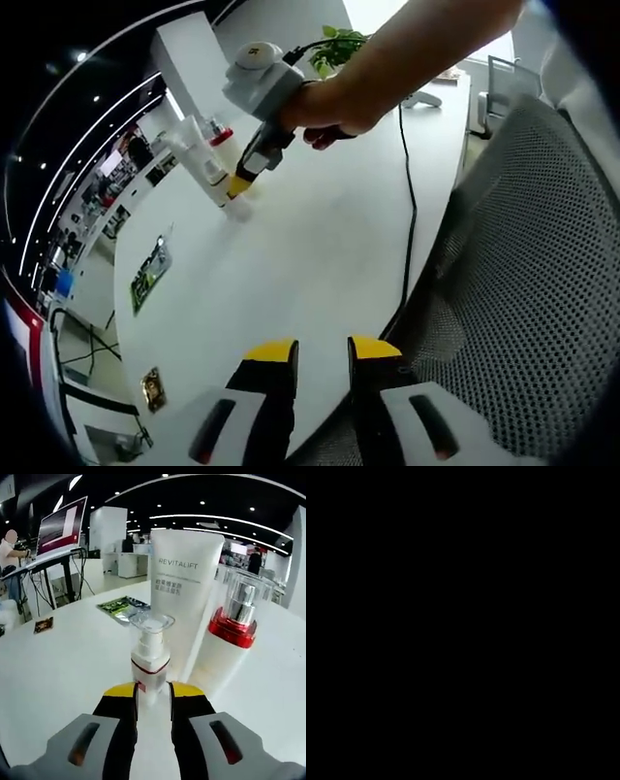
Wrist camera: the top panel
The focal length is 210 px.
the depth at the point at x=423, y=260? Give it in cm. Roughly is fine. Digits only.

19

the depth at the point at x=351, y=77? Give it in cm. Roughly is fine. Digits only.

13

the depth at the point at x=307, y=191? Give it in cm. Roughly is fine. Digits only.

31

